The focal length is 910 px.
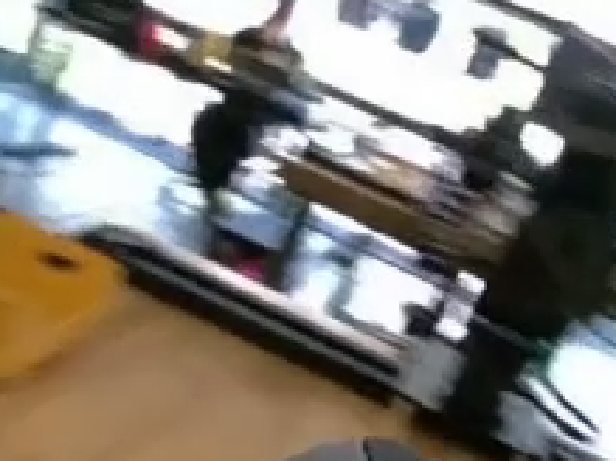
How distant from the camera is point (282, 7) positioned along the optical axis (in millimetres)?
4230

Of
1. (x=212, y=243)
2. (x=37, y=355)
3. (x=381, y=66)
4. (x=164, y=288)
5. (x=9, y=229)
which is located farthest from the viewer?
(x=381, y=66)

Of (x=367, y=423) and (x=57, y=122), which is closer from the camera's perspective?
(x=367, y=423)

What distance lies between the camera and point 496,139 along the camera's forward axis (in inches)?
86.63

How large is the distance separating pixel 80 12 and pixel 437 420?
3.840 m

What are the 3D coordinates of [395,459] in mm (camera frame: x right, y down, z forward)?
(9, 24, 95)

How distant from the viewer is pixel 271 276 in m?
2.114

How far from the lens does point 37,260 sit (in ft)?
2.093

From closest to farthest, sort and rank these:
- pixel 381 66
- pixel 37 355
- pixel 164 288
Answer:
pixel 37 355 < pixel 164 288 < pixel 381 66

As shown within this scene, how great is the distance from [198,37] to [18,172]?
1.017m

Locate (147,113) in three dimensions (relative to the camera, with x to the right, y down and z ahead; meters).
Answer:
(-0.746, -0.532, 4.272)

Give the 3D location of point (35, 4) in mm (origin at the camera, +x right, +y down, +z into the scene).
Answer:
(-1245, -1022, 4213)

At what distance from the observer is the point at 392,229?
2021 mm

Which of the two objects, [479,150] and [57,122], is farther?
[57,122]

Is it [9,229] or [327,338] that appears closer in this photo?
[9,229]

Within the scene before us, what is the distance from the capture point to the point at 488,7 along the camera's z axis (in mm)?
4141

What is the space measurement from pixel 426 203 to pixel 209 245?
93.0 centimetres

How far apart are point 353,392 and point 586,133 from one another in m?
0.274

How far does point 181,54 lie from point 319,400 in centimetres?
369.5

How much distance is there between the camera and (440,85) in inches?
164.52

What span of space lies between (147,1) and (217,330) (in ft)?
12.172

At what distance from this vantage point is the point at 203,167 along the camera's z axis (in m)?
4.156

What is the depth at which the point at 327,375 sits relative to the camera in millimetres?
761
